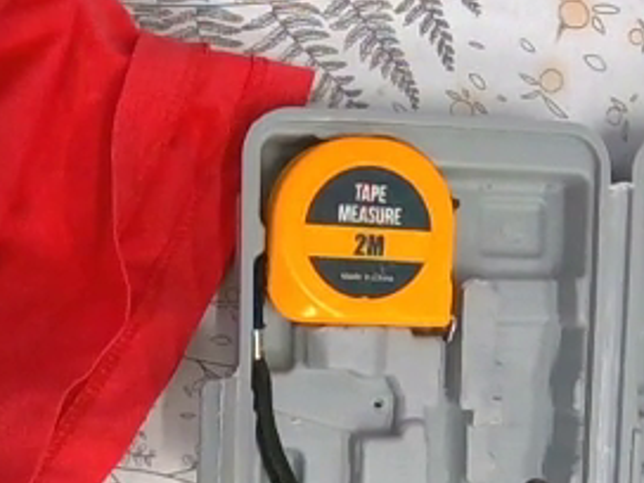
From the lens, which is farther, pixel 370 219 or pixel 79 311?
pixel 370 219

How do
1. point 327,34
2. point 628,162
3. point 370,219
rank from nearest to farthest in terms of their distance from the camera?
point 370,219, point 327,34, point 628,162

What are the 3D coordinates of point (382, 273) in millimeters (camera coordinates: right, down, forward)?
(18, 10, 288)

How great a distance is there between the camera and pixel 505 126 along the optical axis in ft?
0.990

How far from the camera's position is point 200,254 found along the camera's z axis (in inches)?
11.54

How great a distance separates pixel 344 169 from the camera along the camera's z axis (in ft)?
0.938

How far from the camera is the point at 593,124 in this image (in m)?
0.337

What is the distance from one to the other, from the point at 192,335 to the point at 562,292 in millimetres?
124

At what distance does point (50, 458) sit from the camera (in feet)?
0.816

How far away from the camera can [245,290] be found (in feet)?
0.917

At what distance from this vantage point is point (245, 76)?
0.294 metres

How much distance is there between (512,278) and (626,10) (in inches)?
4.10

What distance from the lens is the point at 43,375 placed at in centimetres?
24.9

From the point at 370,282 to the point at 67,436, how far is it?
10.2cm

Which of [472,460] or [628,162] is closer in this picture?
[472,460]

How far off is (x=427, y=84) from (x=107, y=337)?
14.0 centimetres

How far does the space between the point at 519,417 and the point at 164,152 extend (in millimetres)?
144

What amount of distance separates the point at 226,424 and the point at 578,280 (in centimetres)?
12.7

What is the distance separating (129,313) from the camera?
27.4 cm

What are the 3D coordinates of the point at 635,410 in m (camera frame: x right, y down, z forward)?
(0.106, 0.058, 0.315)

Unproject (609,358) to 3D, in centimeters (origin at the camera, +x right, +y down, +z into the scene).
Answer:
(9.6, 4.0, 31.4)

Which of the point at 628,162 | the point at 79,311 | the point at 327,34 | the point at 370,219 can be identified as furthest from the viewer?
the point at 628,162
